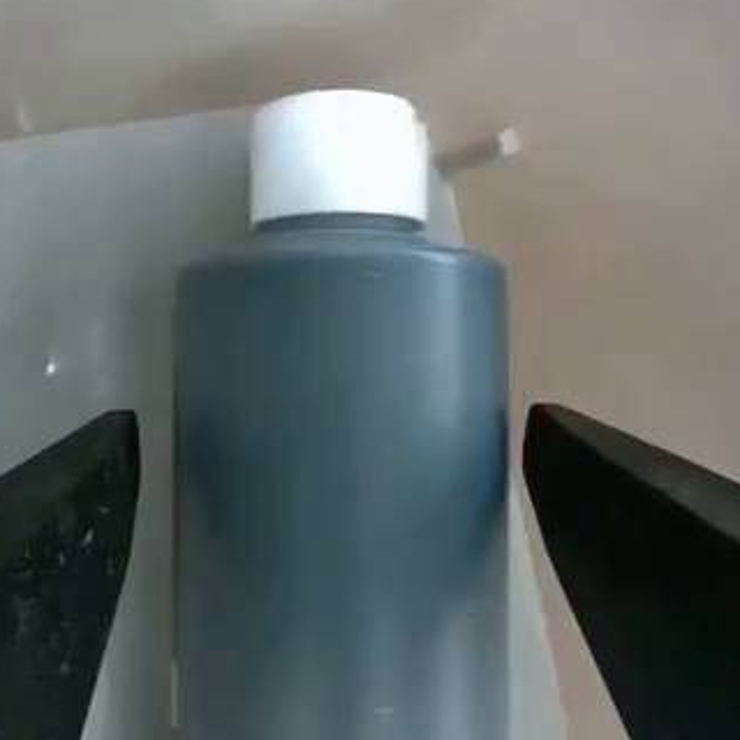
> What is the separation between the fingertips and the white cap? Use mm. Roughly is fine. Answer in a sentence.
Distance from the claw tips to the white cap is estimated at 43 mm.
> In image space from the wrist cam, does the gripper go up or down toward the bottle? Answer in a sentence.
In this camera frame, the fingers aim at the bottle once they move up.
> Sideways distance, fingertips to the bottle? Use mm. Roughly is fine. Answer in a sentence.
To line the gripper up with the bottle, it needs to move 4 mm to the left.
